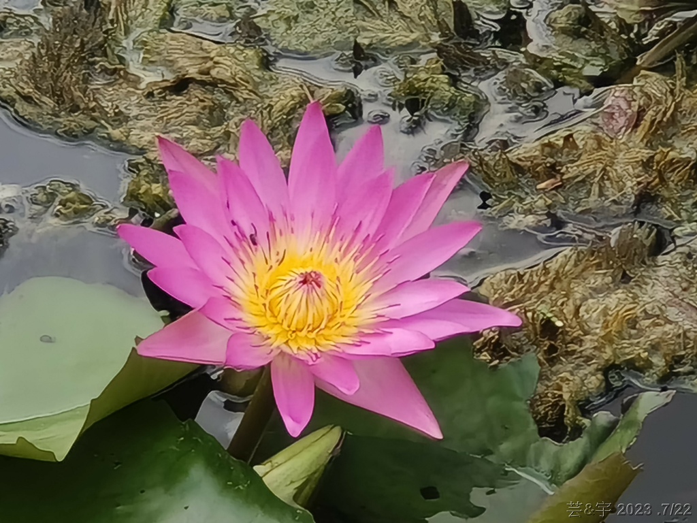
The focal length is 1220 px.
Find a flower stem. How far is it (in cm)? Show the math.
Position in the image: (254, 419)
Opposite edges: (238, 459), (270, 370)
Apparent size = √((270 − 238)² + (459 − 370)²) = 95 px
Physical size ≈ 3.0 cm
Distance = focal length × physical size / apparent size = 1220 × 3.0 / 95 = 38.5 cm
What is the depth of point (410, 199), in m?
0.387
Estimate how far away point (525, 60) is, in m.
0.586
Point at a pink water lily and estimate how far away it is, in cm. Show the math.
Position in the image: (311, 270)
Opposite edges: (121, 225), (517, 323)
Apparent size = √((517 − 121)² + (323 − 225)²) = 408 px
Physical size ≈ 12.5 cm
Distance = focal length × physical size / apparent size = 1220 × 12.5 / 408 = 37.4 cm
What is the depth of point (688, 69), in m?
0.576
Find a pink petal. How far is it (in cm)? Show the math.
Position in the image: (313, 170)
Opposite edges: (314, 102), (316, 229)
Apparent size = √((316 − 314)² + (229 − 102)²) = 127 px
Physical size ≈ 4.0 cm
Distance = focal length × physical size / apparent size = 1220 × 4.0 / 127 = 38.4 cm
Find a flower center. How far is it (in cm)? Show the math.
Position in the image: (303, 296)
Opposite edges: (239, 287), (369, 314)
Apparent size = √((369 − 239)² + (314 − 287)²) = 133 px
Physical size ≈ 4.1 cm
Distance = focal length × physical size / apparent size = 1220 × 4.1 / 133 = 37.6 cm
